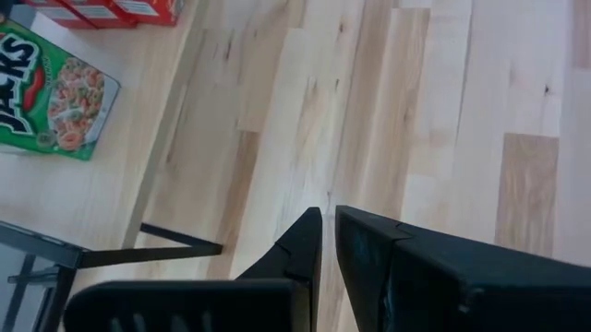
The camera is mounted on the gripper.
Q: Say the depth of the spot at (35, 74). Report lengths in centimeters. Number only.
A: 19.6
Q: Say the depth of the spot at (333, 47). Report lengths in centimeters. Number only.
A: 37.6
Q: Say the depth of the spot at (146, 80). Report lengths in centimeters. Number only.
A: 24.8
